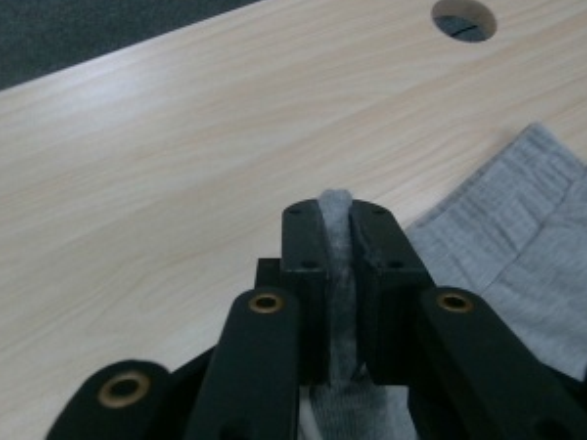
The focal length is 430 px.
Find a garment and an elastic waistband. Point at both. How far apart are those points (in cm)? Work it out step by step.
Garment: pixel (574, 239), depth ≈ 23.5 cm
Elastic waistband: pixel (470, 235), depth ≈ 23.3 cm
Offset across the image ≈ 5.9 cm
Depth offset = 23.5 - 23.3 = 0.2 cm
Total distance = √(offset across the image² + depth offset²) = √(5.9² + 0.2²) = 5.9 cm
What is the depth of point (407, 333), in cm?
7.8
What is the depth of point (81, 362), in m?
0.197
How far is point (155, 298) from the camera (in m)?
0.212
